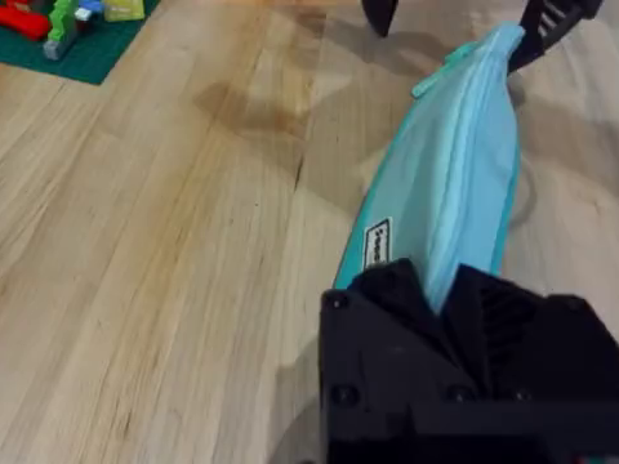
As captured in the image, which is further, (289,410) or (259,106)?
(259,106)

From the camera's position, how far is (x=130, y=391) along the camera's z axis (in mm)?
219

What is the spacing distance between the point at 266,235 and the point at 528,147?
0.704 ft

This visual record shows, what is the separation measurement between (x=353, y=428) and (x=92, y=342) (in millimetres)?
175

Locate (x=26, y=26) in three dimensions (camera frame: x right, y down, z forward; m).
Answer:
(-0.199, -0.145, 0.334)

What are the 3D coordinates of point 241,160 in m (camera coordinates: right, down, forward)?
(-0.044, -0.047, 0.308)

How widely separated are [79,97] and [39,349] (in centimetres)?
17.8

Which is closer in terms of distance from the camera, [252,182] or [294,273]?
[294,273]

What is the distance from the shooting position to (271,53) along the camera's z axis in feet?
1.234

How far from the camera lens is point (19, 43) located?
339 mm

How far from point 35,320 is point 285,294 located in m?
0.125

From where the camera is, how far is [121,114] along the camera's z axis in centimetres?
31.7

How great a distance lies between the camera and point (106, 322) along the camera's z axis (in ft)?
0.774

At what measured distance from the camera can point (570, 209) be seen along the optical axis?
324 millimetres

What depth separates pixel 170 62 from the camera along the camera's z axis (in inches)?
13.91

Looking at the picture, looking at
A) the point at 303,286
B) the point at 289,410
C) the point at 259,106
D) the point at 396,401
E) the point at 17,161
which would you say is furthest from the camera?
the point at 259,106

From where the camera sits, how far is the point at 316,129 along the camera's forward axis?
33.4cm

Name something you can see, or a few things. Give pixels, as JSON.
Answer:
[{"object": "small white label", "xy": [379, 241]}]
